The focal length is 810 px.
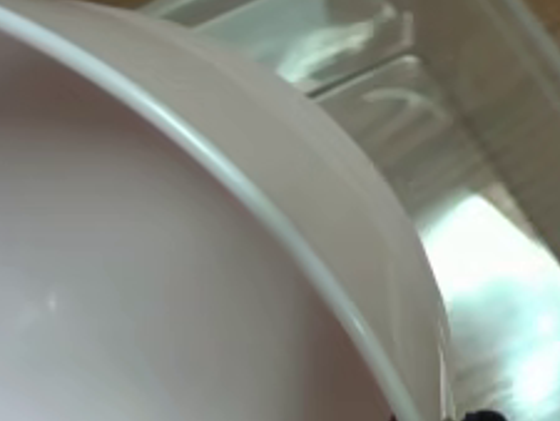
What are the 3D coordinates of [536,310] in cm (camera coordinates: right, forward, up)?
(10.9, 33.4, -4.3)

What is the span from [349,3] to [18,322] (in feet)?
0.67

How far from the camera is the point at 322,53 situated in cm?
34.8

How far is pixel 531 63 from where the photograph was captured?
0.895ft

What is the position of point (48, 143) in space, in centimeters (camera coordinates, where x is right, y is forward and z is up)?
(-3.7, 14.4, 1.1)

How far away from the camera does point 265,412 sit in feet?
0.47

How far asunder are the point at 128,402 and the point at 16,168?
0.152 feet

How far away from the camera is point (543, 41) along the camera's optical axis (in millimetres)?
265

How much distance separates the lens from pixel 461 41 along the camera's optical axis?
1.049 ft

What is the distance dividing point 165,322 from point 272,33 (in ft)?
0.61

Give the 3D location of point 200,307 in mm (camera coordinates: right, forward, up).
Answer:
(-13, 148, -17)

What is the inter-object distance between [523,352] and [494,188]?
73mm

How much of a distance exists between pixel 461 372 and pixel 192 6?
178 mm

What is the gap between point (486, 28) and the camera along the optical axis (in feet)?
0.97

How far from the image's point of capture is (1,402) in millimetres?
161

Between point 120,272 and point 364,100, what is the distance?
239 mm

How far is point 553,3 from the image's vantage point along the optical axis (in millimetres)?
377

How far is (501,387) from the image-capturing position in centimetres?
32.7
